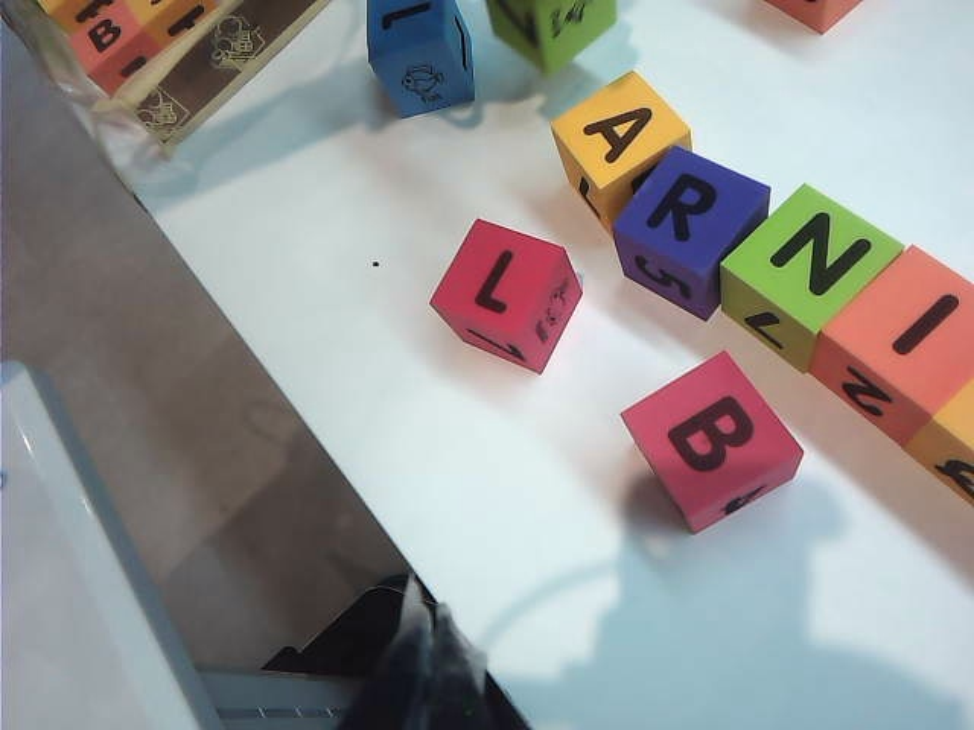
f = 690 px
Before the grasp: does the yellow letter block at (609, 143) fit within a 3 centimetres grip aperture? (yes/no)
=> No
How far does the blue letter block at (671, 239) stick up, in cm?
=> 5.1 centimetres
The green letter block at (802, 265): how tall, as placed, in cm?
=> 5.1 centimetres
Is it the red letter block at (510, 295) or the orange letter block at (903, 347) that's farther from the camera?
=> The red letter block
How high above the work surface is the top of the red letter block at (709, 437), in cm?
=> 5.0 centimetres
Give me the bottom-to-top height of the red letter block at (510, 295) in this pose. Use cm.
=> 5.1 centimetres
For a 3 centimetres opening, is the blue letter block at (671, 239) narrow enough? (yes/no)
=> No
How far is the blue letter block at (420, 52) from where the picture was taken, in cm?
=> 40.1 centimetres
